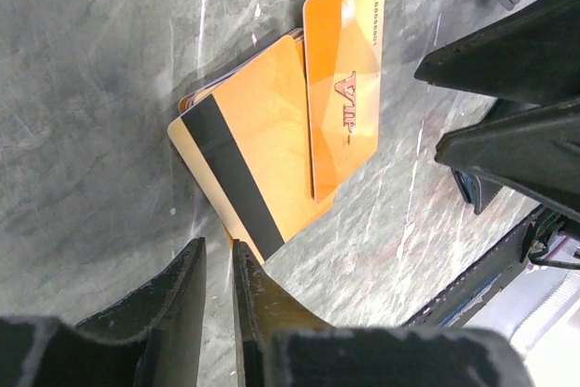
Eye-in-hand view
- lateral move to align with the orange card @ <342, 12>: 1.8 inches to the right
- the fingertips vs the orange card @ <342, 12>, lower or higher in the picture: lower
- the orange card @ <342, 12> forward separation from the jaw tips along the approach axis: 2.7 inches
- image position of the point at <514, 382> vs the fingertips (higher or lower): lower
